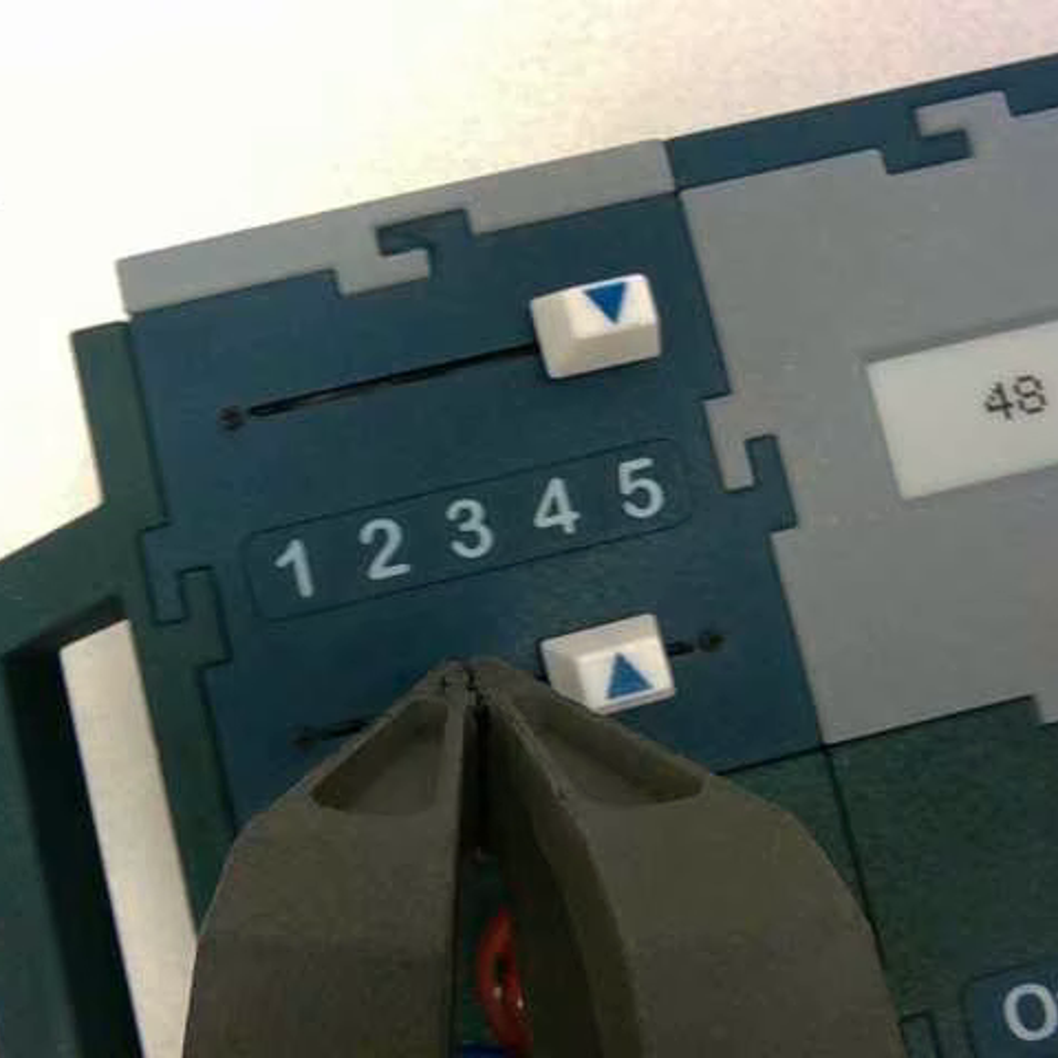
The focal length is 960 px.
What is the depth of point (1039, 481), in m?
0.165
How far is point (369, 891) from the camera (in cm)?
7.4
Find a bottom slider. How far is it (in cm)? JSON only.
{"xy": [607, 668], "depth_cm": 14.7}
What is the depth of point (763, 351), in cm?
16.6
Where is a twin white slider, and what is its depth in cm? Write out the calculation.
Position in the image: (594, 327)
Edges: (539, 339), (657, 313)
Size in the image = sqrt((657 - 539)^2 + (339 - 313)^2) = 121 px
Physical size: about 1.9 cm
Depth = focal length * physical size / size in the image = 960 * 1.9 / 121 = 15.1 cm
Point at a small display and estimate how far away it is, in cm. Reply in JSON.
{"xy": [1017, 397], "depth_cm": 16.6}
